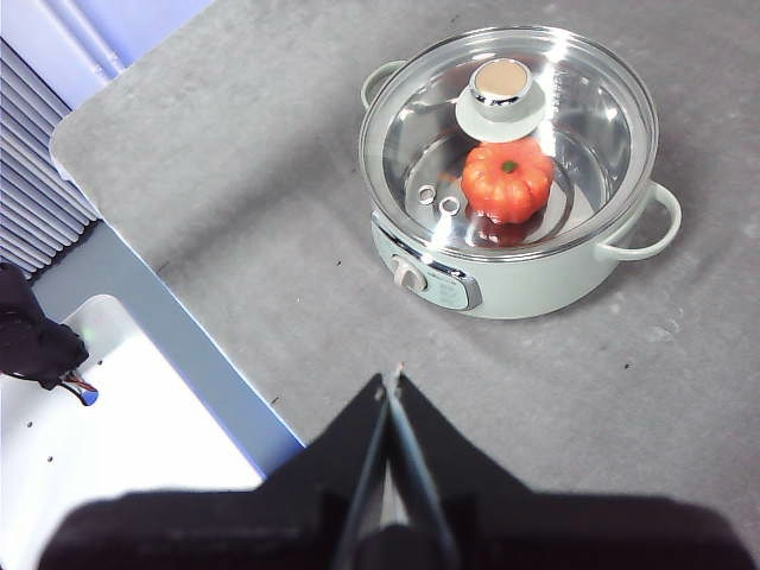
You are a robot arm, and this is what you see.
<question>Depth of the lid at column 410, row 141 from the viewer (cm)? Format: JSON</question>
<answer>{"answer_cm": 53.0}</answer>
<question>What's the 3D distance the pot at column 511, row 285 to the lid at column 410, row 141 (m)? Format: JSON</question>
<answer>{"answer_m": 0.192}</answer>
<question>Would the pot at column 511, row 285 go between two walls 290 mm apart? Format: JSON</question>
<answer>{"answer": true}</answer>
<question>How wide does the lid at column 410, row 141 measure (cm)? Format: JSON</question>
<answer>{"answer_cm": 24.0}</answer>
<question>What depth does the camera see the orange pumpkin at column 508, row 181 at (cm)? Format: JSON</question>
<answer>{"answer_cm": 46.6}</answer>
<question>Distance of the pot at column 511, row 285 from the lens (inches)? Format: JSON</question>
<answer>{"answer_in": 16.8}</answer>
